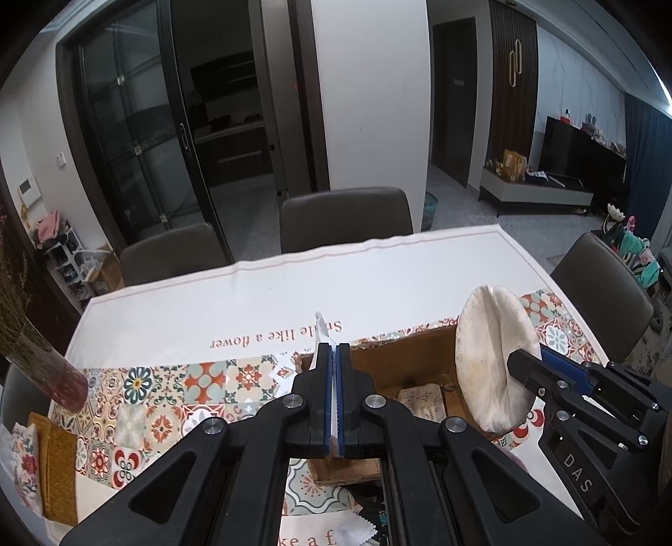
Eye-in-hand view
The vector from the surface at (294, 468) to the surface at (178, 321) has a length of 17.0 inches.
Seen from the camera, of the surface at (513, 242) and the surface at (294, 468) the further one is the surface at (513, 242).
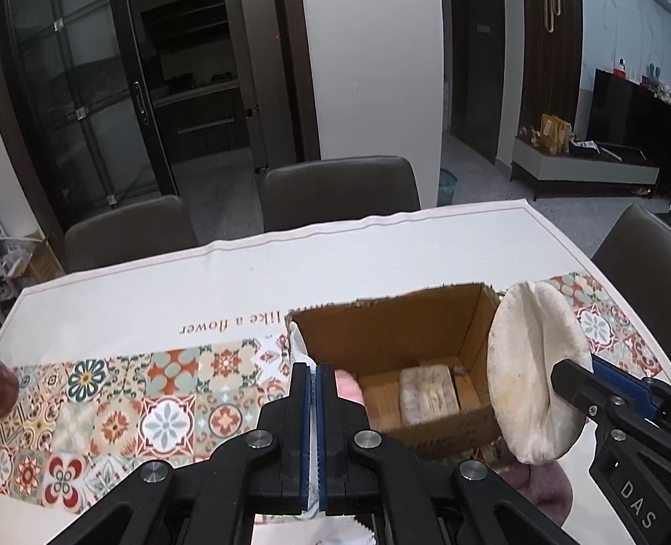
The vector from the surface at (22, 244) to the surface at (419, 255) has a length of 77.2 inches.
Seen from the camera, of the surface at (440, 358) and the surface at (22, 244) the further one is the surface at (22, 244).
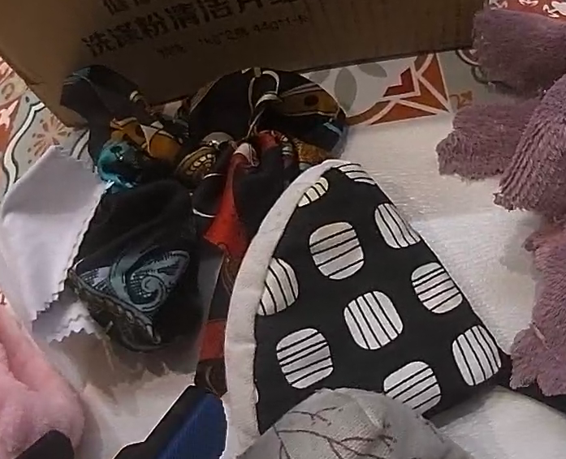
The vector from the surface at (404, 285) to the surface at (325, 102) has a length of 3.7 inches.
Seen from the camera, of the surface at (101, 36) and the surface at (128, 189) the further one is the surface at (101, 36).
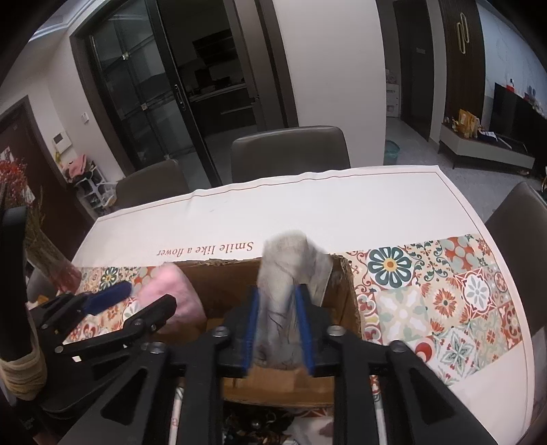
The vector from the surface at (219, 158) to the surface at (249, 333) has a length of 107.0 inches.
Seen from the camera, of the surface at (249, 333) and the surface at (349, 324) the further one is the surface at (349, 324).
